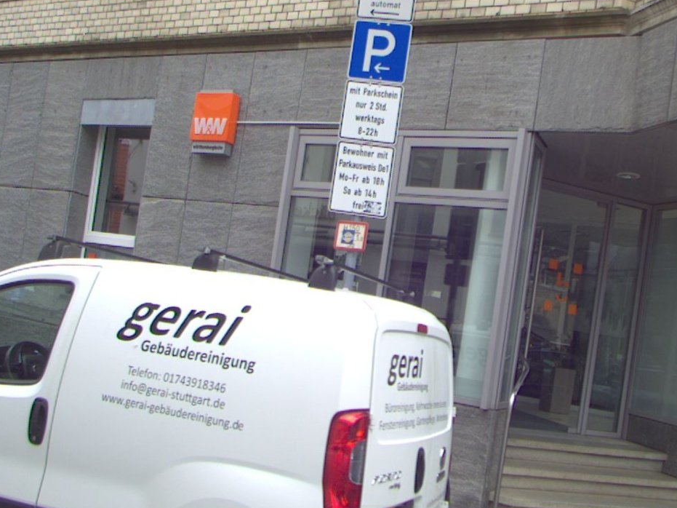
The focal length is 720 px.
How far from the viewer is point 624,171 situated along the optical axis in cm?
633

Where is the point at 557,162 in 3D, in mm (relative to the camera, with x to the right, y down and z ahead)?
(1969, -785, 6443)

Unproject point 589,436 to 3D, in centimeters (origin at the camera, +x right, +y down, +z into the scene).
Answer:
(259, 180, 717)

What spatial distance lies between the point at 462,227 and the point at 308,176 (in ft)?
19.7

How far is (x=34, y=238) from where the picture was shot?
8369mm

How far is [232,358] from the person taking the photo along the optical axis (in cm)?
311

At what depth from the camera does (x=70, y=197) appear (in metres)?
8.22

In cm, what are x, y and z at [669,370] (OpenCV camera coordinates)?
(339, 114, 715)

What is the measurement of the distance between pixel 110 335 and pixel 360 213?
7.28 feet

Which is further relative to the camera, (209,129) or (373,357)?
(209,129)

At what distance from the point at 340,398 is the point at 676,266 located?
554 cm

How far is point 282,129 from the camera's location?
22.6ft

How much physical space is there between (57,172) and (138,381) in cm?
574

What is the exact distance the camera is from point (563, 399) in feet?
29.8

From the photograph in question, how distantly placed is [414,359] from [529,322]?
12.0 feet

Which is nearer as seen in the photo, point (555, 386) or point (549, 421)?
point (549, 421)

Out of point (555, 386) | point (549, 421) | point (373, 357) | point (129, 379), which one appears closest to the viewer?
point (373, 357)

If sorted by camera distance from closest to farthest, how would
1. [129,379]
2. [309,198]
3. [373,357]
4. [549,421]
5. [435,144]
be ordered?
1. [373,357]
2. [129,379]
3. [435,144]
4. [309,198]
5. [549,421]

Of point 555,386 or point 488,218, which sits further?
point 555,386

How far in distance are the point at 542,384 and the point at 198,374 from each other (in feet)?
28.1

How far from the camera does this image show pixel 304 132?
678cm

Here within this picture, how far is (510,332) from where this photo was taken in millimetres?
5600

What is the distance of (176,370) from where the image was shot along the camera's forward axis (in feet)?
10.4
